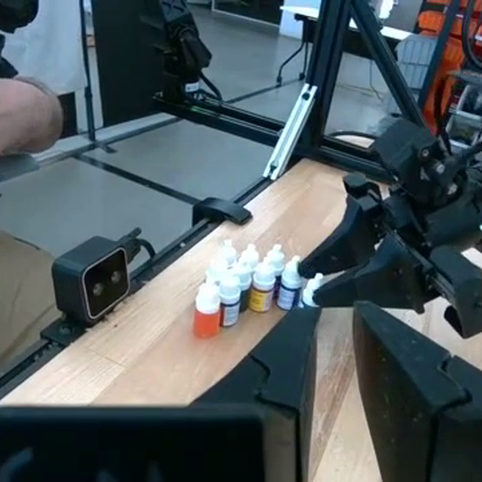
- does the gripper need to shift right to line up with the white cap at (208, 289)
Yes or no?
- No
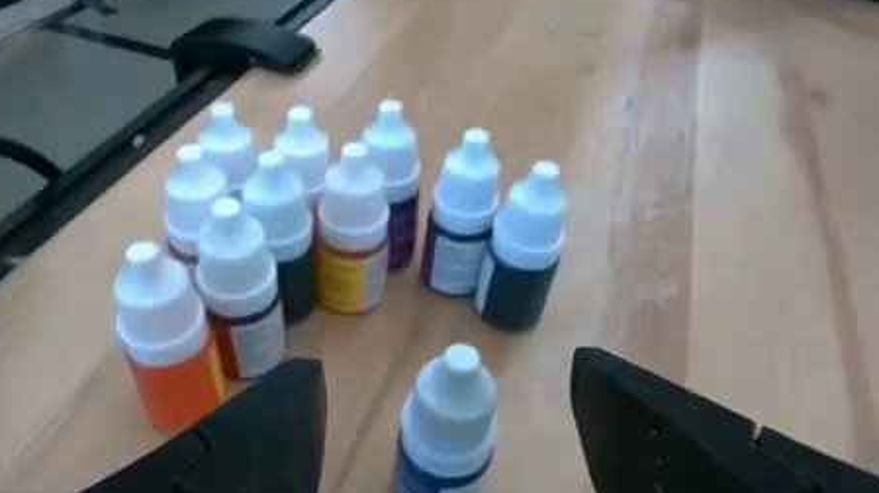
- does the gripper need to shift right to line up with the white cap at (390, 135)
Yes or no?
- No
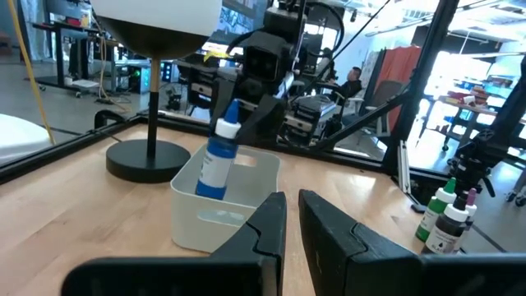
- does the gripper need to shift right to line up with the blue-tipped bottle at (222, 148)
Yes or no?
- No
